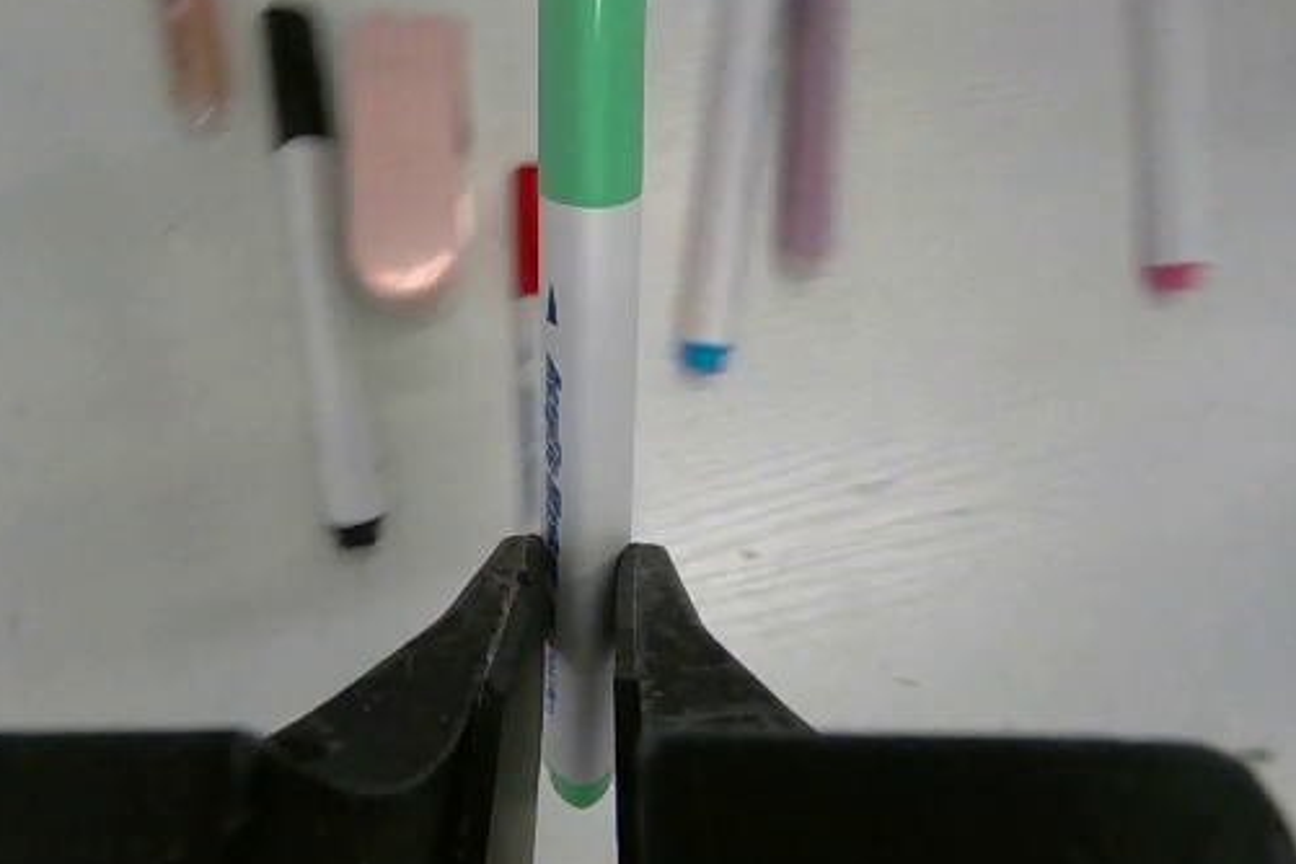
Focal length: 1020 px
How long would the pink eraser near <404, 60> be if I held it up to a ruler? 5.9 cm
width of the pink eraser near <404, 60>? 2.2 cm
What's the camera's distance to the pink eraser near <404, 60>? 20.4 cm
